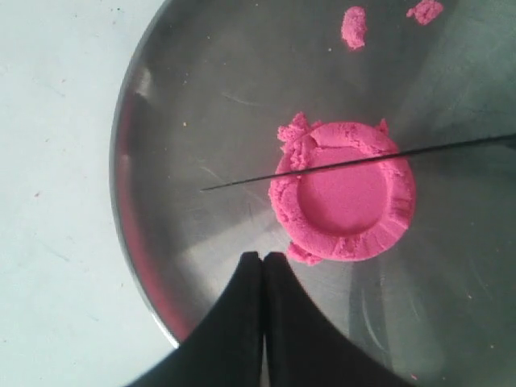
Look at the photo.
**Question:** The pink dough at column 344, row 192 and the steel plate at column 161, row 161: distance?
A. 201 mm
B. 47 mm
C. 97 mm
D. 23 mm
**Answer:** C. 97 mm

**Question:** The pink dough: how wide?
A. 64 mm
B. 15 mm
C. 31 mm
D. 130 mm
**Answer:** A. 64 mm

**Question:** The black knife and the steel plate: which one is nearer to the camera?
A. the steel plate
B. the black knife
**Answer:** B. the black knife

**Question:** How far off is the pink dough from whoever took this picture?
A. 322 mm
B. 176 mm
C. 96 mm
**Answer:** B. 176 mm

